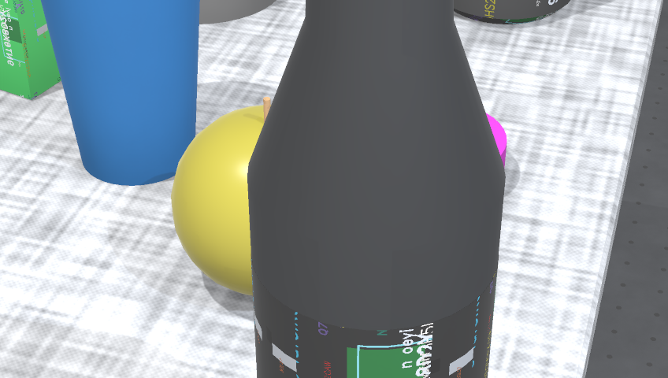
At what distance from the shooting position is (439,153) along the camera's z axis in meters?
0.27

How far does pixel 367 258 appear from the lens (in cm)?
27.2

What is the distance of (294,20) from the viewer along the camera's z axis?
2.144 ft

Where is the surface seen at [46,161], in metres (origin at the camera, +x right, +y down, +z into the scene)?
(-0.124, -0.012, 0.547)

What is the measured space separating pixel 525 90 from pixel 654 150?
4.713 feet

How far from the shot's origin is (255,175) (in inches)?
11.30

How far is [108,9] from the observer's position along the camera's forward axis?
1.559 ft

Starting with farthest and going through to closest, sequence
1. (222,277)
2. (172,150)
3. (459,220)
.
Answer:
(172,150) → (222,277) → (459,220)

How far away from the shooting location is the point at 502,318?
462 millimetres

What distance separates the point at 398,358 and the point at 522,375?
15.8 centimetres

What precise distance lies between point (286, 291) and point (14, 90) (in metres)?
0.34

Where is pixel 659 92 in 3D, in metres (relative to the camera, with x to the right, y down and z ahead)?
(0.544, -0.161, 2.117)

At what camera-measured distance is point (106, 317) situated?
0.46 m

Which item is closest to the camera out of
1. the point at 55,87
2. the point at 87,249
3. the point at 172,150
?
the point at 87,249

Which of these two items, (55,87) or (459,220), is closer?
(459,220)

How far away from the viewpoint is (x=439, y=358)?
29.4cm

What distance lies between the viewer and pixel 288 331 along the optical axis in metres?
0.29

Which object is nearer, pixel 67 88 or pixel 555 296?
pixel 555 296

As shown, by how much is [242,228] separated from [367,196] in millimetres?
168

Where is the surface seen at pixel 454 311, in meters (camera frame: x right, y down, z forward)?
(0.027, 0.028, 0.288)

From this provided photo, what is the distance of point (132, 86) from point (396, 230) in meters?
0.25

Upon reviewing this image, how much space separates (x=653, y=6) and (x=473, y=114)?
0.42m
